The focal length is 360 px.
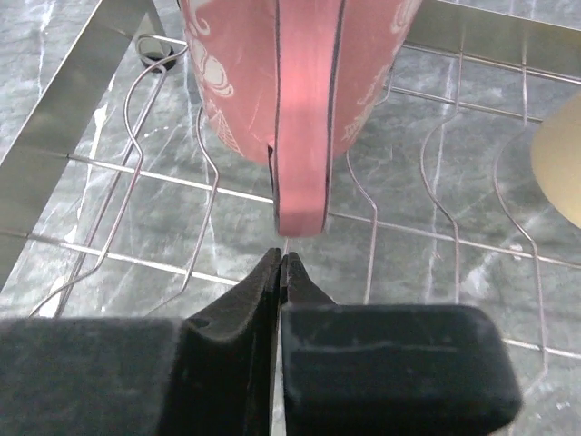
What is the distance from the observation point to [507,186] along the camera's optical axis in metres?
0.23

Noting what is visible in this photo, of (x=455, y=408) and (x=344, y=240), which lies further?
(x=344, y=240)

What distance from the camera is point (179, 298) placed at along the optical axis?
191 mm

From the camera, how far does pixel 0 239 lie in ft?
0.47

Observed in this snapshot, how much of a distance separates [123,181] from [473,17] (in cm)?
22.4

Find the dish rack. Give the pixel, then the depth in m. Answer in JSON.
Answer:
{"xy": [64, 118], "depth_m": 0.165}

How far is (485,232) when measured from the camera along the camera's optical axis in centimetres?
21.5

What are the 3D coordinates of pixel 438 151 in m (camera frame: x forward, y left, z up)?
(0.236, -0.094, 0.043)

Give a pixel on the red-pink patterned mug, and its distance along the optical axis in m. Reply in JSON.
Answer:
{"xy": [226, 81], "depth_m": 0.123}

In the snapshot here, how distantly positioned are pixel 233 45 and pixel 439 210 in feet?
0.53

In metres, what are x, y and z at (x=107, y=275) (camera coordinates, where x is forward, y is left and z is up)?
(0.193, 0.104, -0.033)

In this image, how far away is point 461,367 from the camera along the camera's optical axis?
0.100 feet

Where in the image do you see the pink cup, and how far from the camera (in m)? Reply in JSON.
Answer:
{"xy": [300, 91], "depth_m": 0.092}

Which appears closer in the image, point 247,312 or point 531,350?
point 247,312

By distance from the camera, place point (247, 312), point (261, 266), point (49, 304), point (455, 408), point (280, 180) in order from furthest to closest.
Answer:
point (49, 304) > point (261, 266) > point (280, 180) > point (247, 312) > point (455, 408)

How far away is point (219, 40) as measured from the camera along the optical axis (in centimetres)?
10.9

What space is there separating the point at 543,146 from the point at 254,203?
0.15 m

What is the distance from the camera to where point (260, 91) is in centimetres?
12.0

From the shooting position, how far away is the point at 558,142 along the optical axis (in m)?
0.16

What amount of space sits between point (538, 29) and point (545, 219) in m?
0.11
